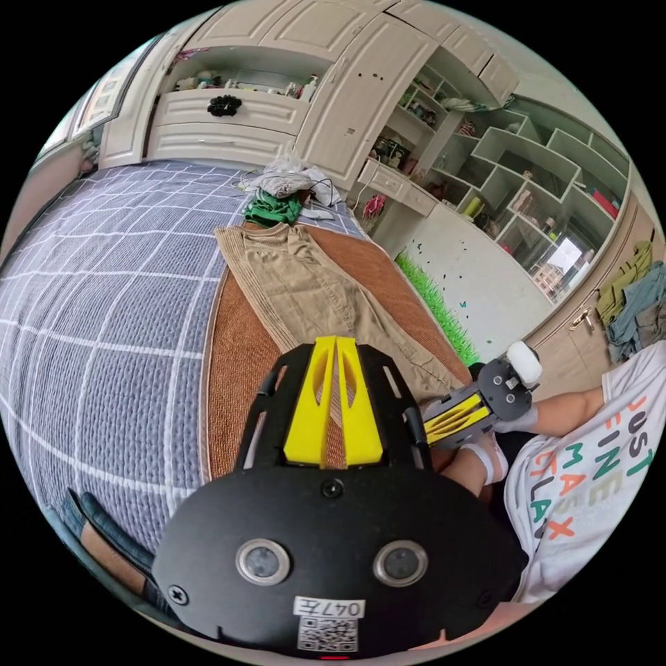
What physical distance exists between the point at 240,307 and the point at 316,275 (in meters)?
0.29

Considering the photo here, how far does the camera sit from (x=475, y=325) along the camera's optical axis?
180.5 centimetres

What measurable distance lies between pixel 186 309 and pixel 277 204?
92.8 centimetres

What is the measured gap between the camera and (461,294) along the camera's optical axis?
6.375 feet

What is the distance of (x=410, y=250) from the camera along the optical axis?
2.56 metres

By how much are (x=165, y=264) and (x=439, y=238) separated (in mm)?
2742

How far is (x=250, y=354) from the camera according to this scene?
1.479 ft

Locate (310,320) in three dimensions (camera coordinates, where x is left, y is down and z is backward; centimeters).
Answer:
(7.0, -4.9, -55.0)

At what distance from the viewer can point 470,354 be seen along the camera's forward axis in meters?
1.85

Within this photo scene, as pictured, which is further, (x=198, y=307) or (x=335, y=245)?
(x=335, y=245)

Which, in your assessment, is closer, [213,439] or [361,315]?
[213,439]

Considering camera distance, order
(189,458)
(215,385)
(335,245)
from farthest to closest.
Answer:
(335,245)
(215,385)
(189,458)

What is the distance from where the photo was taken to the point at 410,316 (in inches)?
34.65

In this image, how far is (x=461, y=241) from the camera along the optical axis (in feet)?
6.16

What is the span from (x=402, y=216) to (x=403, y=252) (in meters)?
0.62

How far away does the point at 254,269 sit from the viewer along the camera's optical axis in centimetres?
62.4

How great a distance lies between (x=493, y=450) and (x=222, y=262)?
112.3 centimetres

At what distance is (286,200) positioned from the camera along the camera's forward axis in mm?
1145

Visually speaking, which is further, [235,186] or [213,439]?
[235,186]

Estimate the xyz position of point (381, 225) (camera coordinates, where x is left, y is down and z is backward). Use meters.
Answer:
(-0.796, -1.905, -2.971)

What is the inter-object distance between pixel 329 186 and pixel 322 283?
140.1 cm

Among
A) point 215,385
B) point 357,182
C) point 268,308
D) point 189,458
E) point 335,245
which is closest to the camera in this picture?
point 189,458

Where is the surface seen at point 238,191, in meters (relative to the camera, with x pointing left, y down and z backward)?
(0.700, -1.059, -1.085)
